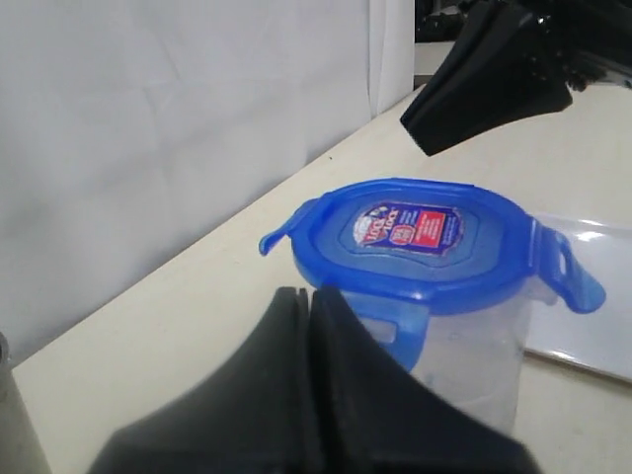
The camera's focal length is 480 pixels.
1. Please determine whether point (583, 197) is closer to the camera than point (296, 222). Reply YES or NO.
NO.
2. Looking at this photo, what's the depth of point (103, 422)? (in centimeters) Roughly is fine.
35 cm.
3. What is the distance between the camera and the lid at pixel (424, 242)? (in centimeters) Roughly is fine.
17 cm.
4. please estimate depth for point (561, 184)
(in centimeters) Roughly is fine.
57 cm.
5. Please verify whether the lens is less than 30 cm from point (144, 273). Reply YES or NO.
NO.
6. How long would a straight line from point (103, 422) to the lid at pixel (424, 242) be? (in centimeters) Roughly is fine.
29 cm.
